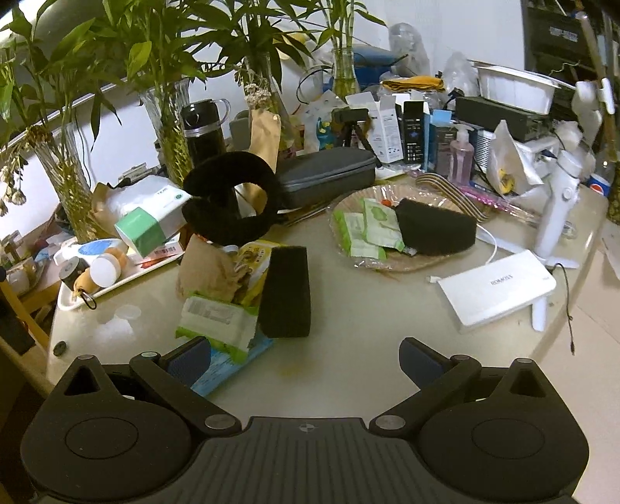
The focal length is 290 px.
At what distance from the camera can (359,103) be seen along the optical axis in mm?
615

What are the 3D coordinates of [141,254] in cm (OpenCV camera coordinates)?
(-27.5, -2.4, 42.8)

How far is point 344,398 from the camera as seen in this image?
0.269 meters

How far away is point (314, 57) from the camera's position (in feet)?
3.344

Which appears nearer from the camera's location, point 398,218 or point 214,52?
point 398,218

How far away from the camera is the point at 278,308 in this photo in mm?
302

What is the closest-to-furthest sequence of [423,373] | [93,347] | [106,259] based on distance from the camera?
[423,373]
[93,347]
[106,259]

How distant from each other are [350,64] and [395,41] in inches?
28.08

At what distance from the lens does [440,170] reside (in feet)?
1.914

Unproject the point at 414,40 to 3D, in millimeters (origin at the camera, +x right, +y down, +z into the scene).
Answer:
(517, -1098, 1001)

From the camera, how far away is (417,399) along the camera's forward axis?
0.065 metres

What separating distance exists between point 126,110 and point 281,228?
873 mm

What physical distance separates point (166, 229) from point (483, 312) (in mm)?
489

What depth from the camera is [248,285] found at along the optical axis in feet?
1.167

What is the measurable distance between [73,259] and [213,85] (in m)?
0.881

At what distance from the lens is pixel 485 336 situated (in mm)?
295

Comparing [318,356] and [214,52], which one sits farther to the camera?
[214,52]

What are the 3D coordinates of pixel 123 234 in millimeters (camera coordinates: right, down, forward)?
(-319, -60, 429)

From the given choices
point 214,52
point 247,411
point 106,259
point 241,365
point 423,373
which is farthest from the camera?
point 214,52

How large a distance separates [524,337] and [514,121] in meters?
0.510

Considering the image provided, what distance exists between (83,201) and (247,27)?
530 millimetres

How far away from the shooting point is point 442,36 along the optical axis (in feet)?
3.027

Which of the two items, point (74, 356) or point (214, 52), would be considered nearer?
point (74, 356)
